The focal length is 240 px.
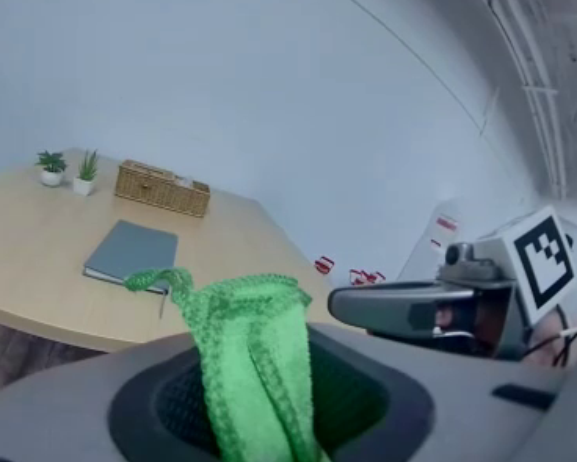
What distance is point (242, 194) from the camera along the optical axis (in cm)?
132.0

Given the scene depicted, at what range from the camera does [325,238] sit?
167.9 cm

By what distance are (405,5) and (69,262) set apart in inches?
87.24

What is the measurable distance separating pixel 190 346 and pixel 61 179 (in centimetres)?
76.7

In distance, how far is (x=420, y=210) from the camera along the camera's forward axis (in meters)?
1.965

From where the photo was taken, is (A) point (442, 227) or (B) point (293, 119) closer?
(B) point (293, 119)

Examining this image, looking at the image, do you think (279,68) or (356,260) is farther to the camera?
(356,260)

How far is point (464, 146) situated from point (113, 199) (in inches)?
104.78

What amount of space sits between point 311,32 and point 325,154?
73.3 centimetres

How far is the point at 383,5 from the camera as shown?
43.66 inches

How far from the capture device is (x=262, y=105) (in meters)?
1.153

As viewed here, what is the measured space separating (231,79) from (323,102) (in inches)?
21.88

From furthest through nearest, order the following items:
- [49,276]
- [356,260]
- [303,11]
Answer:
1. [356,260]
2. [303,11]
3. [49,276]

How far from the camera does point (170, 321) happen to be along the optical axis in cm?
33.7

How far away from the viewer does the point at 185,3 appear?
782 mm

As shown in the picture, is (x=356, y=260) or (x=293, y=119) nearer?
(x=293, y=119)

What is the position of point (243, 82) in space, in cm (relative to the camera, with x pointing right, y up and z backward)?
(-22.2, 77.7, -106.5)

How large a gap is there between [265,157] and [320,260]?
0.815 metres

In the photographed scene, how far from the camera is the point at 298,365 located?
0.083m

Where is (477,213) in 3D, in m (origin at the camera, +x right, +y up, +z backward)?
(2.236, 0.151, -2.430)

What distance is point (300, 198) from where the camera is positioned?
147.0 centimetres

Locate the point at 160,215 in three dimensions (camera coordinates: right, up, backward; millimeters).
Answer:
(-385, 42, -648)

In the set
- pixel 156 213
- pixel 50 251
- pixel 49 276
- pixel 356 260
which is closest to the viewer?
pixel 49 276
